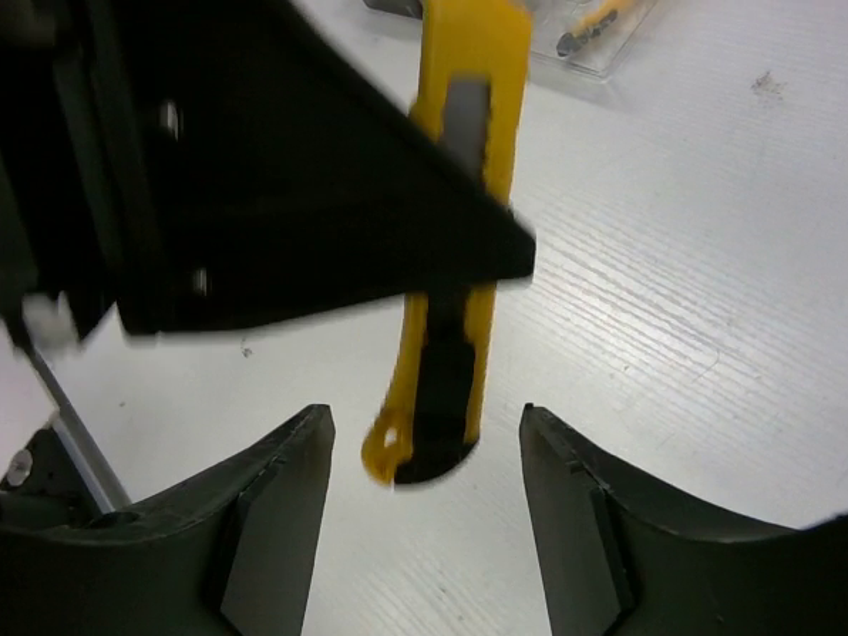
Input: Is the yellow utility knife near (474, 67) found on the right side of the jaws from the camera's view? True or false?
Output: true
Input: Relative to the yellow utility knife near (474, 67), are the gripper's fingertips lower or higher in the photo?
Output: lower
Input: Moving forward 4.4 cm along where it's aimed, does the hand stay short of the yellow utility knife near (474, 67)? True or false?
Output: false
